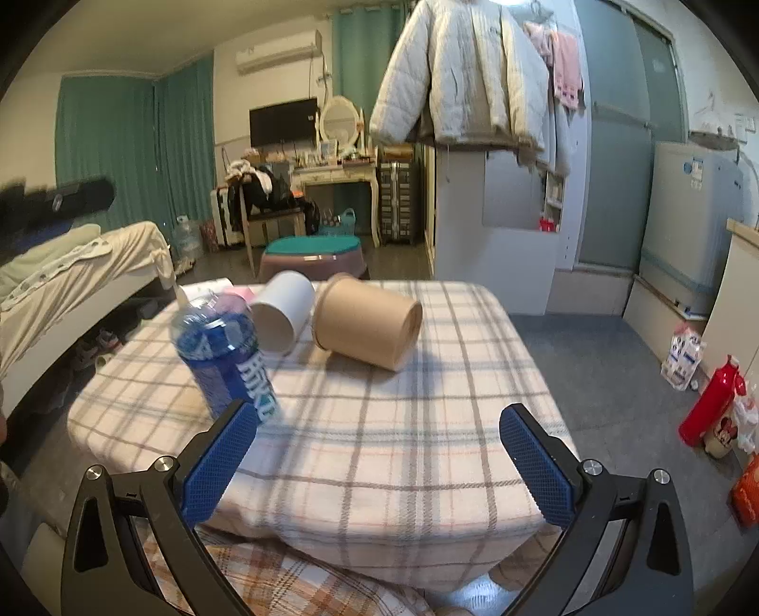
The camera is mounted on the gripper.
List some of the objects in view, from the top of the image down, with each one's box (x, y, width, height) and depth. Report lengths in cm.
1. white oval mirror: [320, 96, 40, 54]; 222.5 cm
2. black television: [250, 98, 68, 49]; 226.3 cm
3. black suitcase: [380, 161, 42, 83]; 228.5 cm
4. wooden chair: [241, 199, 65, 77]; 175.5 cm
5. teal and pink stool: [259, 236, 108, 47]; 80.8 cm
6. white paper cup: [250, 271, 65, 83]; 29.8 cm
7. brown paper cup: [312, 273, 110, 98]; 27.2 cm
8. blue plastic bottle: [171, 294, 107, 130]; 18.7 cm

